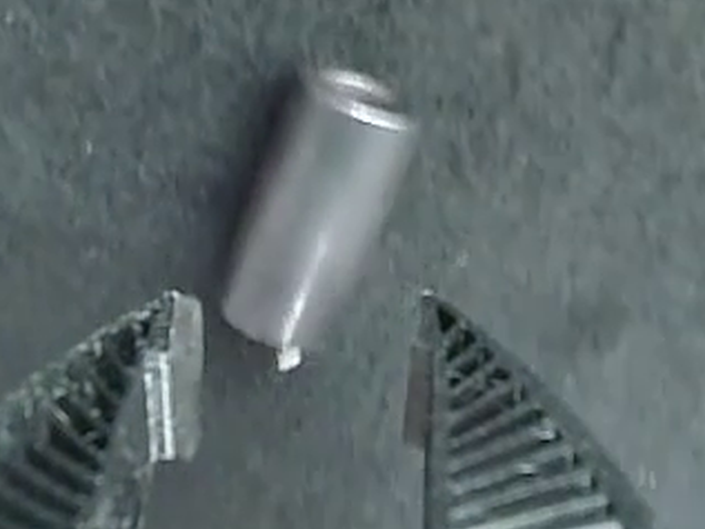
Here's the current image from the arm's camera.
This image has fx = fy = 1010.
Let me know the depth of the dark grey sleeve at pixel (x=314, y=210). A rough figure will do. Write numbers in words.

Fourteen centimetres.

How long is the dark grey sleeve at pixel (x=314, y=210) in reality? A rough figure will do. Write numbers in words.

Four centimetres.

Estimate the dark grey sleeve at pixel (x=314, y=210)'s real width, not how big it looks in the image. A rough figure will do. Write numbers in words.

Two centimetres.

